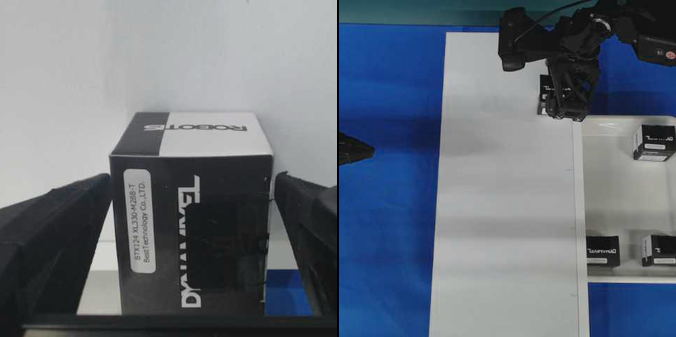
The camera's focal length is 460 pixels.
(1) Of the black box seen at <193, 231> and the point at <317, 38>, which sits deeper in the scene?
Solution: the point at <317, 38>
(2) Which one is deeper in the image, the point at <122, 201> or the point at <277, 98>?
Solution: the point at <277, 98>
(3) What's the z-distance of the point at <40, 57> from the camera, in millimetres? Write numbers in words.
Solution: one hundred seventy-seven millimetres
(4) I'm wondering how far the point at <40, 57> is from the black box seen at <193, 231>. I need it in millimetres. Write numbers in words.
Solution: ninety-two millimetres
(5) So is the point at <306, 94> further from the camera than 300 millimetres, would you say?
Solution: no
